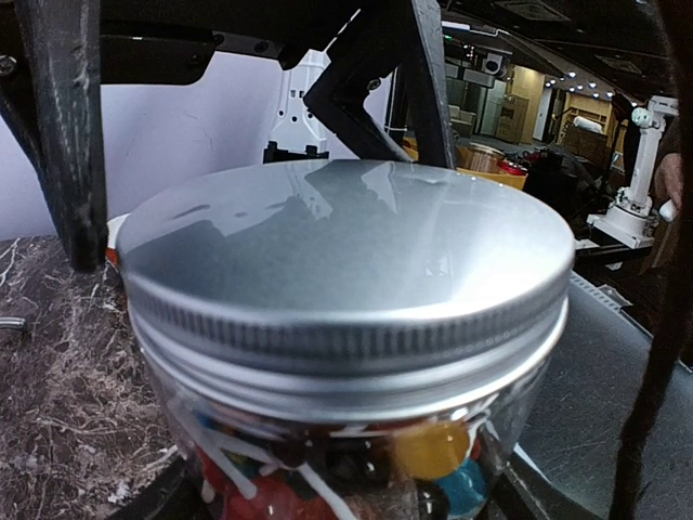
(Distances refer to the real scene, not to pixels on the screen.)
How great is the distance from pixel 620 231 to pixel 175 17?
0.93 meters

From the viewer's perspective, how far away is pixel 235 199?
0.07m

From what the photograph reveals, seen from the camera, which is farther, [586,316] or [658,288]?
[658,288]

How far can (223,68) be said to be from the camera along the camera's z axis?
0.56m

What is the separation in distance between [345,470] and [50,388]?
328mm

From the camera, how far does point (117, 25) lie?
81 mm

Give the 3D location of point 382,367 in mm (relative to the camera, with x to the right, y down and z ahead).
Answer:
(5, 12, 40)

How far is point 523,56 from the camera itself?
612 millimetres

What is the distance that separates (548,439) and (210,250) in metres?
0.32

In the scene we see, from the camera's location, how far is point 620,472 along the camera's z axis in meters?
0.22

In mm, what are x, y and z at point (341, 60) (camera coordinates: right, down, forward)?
(2, -77, 128)

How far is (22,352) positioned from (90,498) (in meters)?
0.19

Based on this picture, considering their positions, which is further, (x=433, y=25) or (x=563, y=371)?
(x=563, y=371)

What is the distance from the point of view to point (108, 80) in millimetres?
93

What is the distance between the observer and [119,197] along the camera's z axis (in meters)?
0.57

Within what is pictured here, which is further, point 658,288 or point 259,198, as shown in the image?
point 658,288

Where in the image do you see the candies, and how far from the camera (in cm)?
(433, 450), 4.8 cm

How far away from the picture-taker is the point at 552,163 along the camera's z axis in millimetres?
3359
